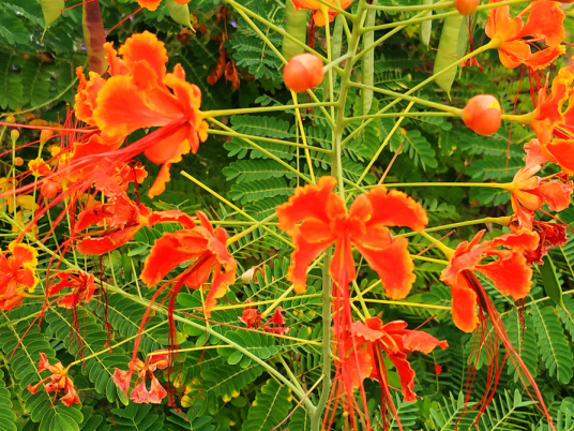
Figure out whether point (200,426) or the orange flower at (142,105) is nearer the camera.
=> the orange flower at (142,105)
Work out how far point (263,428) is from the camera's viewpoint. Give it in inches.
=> 16.7 inches
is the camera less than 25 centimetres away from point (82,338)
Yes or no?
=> no
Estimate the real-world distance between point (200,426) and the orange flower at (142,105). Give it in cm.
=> 20.2 centimetres
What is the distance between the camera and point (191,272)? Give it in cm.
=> 30.4 centimetres
